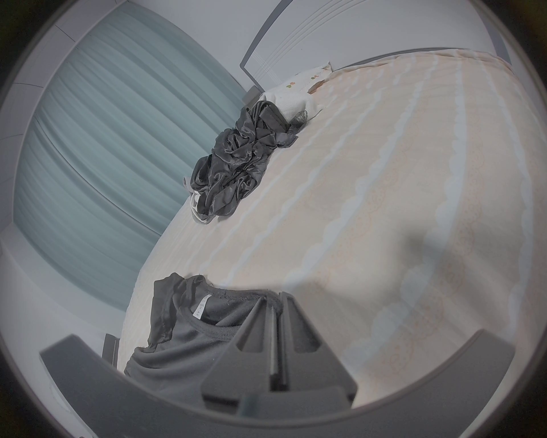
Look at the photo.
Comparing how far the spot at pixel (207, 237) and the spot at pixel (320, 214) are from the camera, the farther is the spot at pixel (207, 237).
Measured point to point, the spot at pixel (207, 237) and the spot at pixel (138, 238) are 163.8 centimetres apart.
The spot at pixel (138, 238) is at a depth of 126.0 centimetres.
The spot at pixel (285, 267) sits 13.8 centimetres from the camera.
